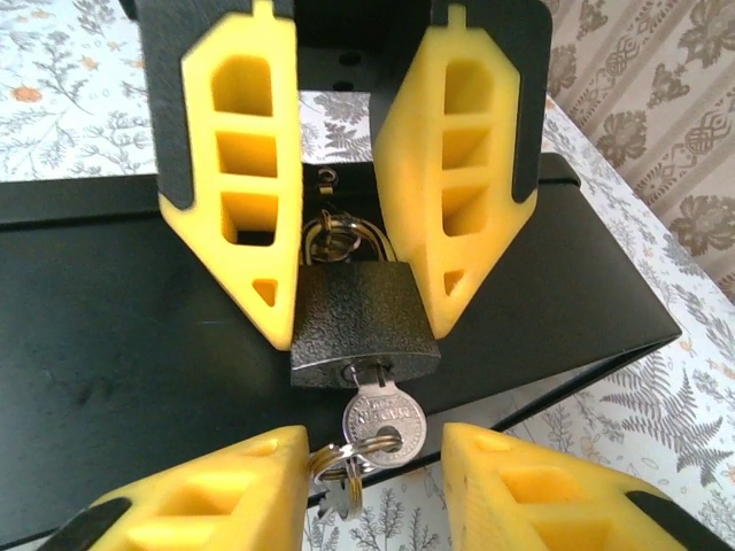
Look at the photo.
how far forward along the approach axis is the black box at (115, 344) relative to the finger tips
Approx. 1.6 centimeters.
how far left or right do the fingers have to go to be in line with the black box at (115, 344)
My estimate is 5.9 centimeters to the left.
